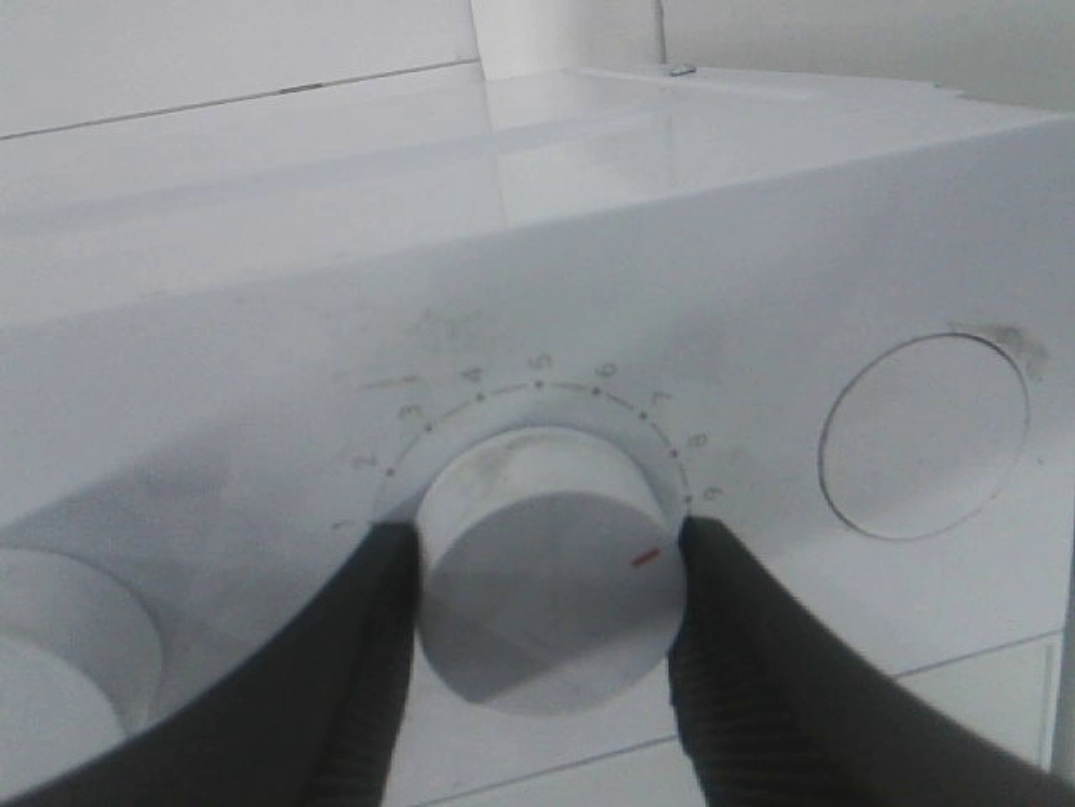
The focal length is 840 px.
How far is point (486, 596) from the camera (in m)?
0.11
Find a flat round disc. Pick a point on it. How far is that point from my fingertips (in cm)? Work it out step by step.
Where the fingertips would meet: at (538, 587), depth ≈ 12.0 cm
Flat round disc: at (922, 432), depth ≈ 14.1 cm
Forward = object depth − fingertip depth = 14.1 − 12.0 = 2.1 cm
Right of the fingertips ≈ 6.4 cm
Down from the fingertips ≈ -2.1 cm
Straight-line distance = √(forward² + right² + down²) = √(2.1² + 6.4² + (-2.1)²) = 7.1 cm
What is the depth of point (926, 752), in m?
0.07
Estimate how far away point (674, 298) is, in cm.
12.2
